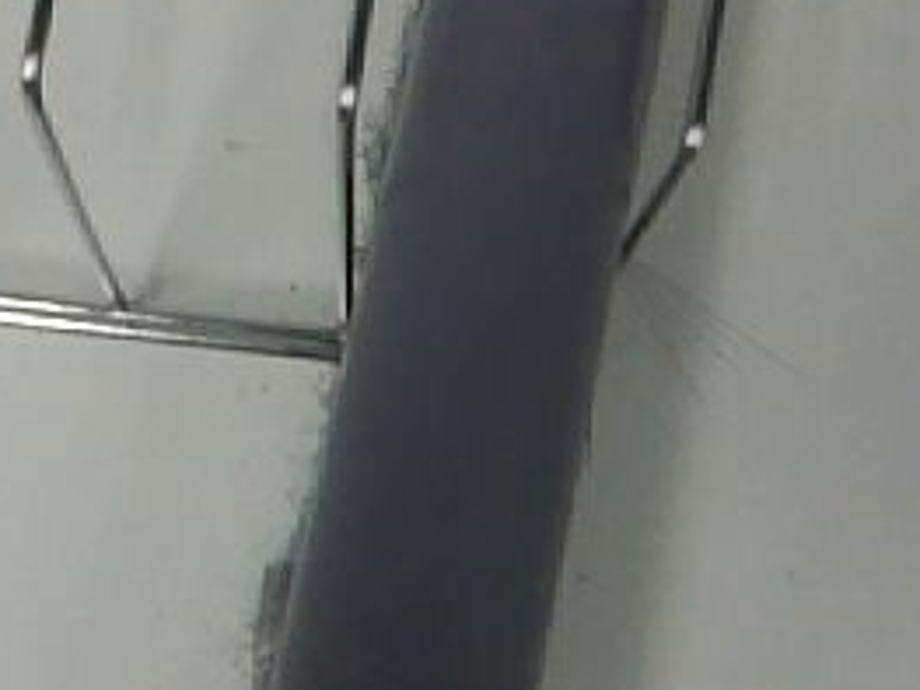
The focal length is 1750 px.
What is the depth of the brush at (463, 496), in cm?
19.4
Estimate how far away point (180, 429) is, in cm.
30.1
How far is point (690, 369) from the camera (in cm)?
29.8
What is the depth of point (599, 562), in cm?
29.4
